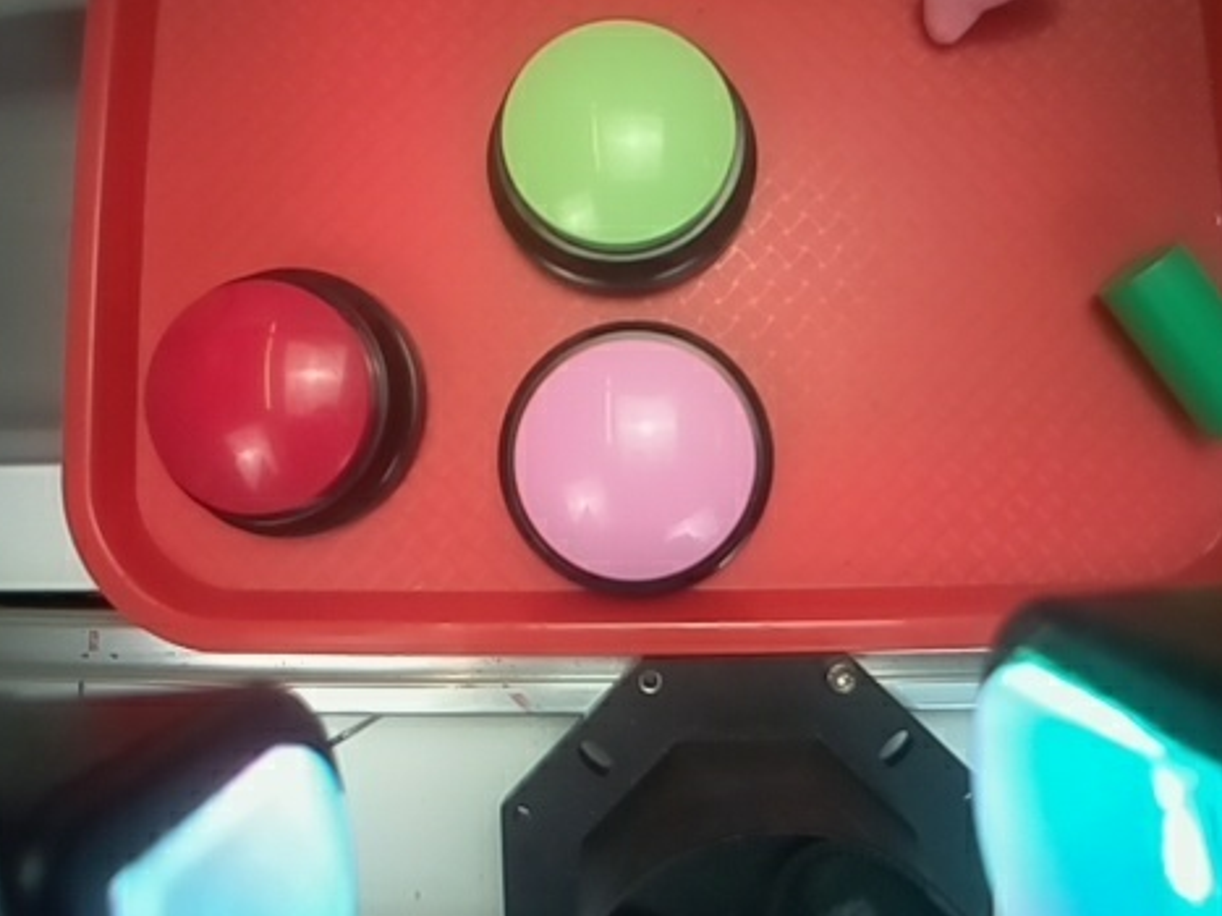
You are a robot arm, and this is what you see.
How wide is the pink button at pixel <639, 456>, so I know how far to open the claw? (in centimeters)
Approximately 7.9 cm.
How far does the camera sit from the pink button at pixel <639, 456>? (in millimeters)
Approximately 250 mm.
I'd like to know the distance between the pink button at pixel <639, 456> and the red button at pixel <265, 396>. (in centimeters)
Approximately 10.9 cm.
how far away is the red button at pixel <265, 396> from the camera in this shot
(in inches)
Approximately 9.7 in.
